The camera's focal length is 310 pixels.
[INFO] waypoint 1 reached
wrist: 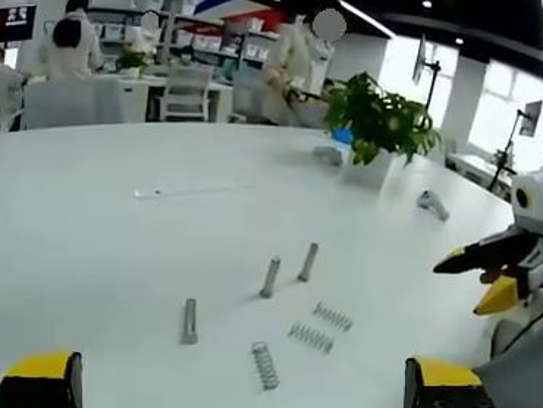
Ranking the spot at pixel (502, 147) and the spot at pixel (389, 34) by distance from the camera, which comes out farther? The spot at pixel (389, 34).
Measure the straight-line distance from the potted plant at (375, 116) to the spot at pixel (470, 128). 5.089 m.
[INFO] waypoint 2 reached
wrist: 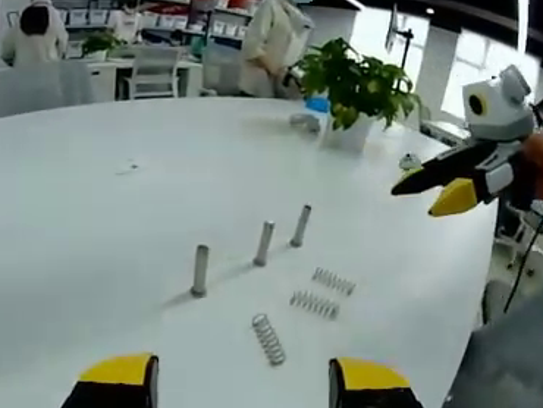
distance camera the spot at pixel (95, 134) 0.663 m.
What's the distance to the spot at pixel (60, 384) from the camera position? 0.170 m.
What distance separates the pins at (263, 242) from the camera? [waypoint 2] 0.351 m.
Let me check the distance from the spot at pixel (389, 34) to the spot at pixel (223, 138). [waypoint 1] 6.185 m.
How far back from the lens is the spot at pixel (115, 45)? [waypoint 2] 3.076 m.
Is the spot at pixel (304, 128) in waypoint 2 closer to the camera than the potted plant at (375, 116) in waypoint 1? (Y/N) N.
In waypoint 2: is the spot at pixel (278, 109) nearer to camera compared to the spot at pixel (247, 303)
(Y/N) N.
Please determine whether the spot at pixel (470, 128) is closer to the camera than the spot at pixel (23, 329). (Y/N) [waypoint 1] N.
